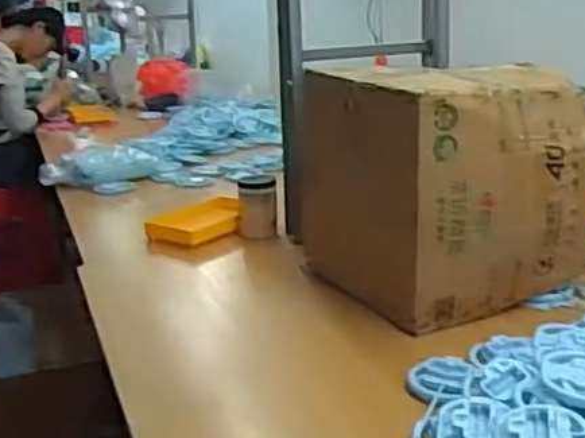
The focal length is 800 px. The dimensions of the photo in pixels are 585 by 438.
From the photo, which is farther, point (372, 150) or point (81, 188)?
point (81, 188)

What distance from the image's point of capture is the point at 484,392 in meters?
0.97

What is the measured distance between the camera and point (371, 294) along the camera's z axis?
1362 mm

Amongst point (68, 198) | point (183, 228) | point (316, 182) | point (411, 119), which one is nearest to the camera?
point (411, 119)

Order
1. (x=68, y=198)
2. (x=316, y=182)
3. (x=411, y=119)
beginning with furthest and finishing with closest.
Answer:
(x=68, y=198) > (x=316, y=182) > (x=411, y=119)

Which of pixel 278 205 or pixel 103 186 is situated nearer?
pixel 278 205

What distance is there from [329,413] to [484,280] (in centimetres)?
34.4

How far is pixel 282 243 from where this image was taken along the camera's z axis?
5.958 ft

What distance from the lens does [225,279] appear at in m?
1.64

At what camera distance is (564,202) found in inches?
50.70

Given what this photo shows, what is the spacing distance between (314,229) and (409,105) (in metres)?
0.43

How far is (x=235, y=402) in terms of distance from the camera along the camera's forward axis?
3.800ft

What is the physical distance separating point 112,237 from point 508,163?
4.361ft

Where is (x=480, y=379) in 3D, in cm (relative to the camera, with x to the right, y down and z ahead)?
(23.5, 20.0, 99.8)

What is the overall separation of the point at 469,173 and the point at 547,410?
0.43 m

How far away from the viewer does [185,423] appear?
106.9cm

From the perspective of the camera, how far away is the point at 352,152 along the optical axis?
1.37 meters

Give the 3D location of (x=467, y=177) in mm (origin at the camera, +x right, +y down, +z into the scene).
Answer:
(265, -63, 1202)

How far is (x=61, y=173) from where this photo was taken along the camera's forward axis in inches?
90.77

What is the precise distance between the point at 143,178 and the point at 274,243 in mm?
707

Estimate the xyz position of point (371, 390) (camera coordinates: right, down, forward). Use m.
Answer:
(0.121, 0.261, 1.231)

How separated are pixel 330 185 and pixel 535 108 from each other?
1.282ft

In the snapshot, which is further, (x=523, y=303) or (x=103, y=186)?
(x=103, y=186)
